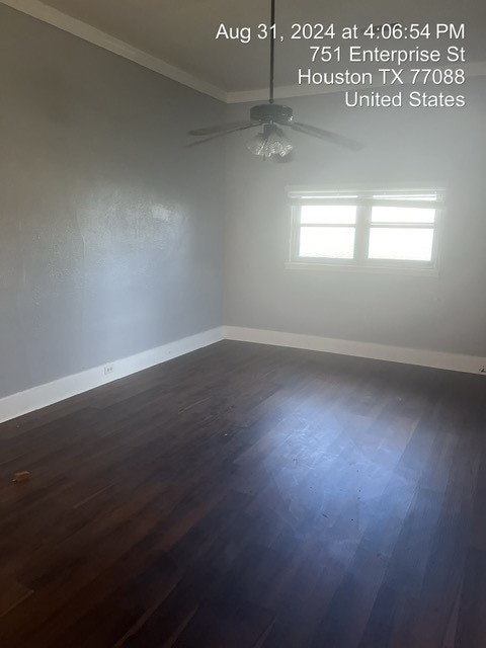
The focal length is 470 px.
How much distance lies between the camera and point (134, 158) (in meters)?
4.38

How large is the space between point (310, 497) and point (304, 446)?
0.62 metres

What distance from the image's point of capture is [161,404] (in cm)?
386

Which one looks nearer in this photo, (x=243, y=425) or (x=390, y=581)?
(x=390, y=581)

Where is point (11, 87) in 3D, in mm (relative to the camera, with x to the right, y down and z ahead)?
(-1625, -1660, 3266)

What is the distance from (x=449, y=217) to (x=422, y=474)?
3003mm

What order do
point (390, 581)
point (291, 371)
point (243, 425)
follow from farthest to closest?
point (291, 371)
point (243, 425)
point (390, 581)

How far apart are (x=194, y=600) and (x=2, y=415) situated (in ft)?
7.50

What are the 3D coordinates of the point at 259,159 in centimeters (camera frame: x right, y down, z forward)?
(20, -198, 561)

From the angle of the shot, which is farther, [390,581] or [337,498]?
[337,498]

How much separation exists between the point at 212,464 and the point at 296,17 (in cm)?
328

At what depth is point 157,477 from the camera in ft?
8.96

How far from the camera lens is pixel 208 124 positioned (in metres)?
5.39

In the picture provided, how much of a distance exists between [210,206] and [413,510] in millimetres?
4192

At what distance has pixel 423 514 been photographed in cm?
243

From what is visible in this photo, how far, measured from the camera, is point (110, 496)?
2531 mm

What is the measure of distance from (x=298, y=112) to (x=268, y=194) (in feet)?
3.16

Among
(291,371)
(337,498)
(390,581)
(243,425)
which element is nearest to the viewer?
(390,581)

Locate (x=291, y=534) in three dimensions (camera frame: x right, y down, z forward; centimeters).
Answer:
(23, 102, 225)

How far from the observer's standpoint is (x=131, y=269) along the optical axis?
14.9ft

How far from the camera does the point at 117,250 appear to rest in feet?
14.2

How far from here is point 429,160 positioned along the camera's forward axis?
4.79 m

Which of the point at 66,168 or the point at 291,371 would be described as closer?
the point at 66,168
